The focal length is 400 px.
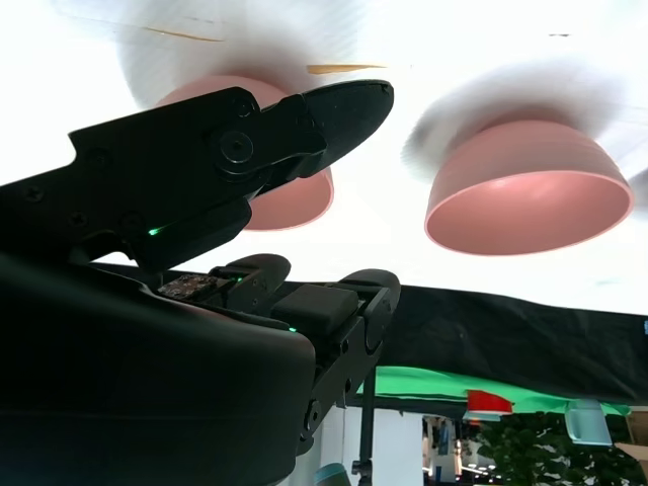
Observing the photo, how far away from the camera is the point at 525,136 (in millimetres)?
219

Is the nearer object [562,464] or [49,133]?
[49,133]

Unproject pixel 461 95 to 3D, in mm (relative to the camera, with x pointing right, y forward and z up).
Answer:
(79, 234, 89)

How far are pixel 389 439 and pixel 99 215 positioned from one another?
1.743m

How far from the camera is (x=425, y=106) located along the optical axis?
244 millimetres

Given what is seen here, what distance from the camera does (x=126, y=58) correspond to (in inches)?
8.62

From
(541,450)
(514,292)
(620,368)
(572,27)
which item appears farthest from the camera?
(541,450)

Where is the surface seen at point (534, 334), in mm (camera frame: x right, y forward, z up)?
(449, 858, -192)

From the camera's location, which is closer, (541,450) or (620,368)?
(620,368)

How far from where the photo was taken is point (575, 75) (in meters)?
0.217

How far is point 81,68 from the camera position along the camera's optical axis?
227 millimetres

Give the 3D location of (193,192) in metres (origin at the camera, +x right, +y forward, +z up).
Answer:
(-0.027, 0.080, 0.011)

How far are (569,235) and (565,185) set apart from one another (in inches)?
1.37

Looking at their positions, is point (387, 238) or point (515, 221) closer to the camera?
point (515, 221)

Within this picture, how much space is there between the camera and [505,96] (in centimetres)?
23.4

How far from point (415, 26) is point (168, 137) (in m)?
0.162

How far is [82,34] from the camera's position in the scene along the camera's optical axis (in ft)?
0.678

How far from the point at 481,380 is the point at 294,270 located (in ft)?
1.698

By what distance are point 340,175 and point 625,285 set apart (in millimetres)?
423

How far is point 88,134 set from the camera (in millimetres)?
72

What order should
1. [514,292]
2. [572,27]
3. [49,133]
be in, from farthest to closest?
[514,292] → [49,133] → [572,27]

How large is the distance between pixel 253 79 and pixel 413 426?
1690 mm

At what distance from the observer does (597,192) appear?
249mm
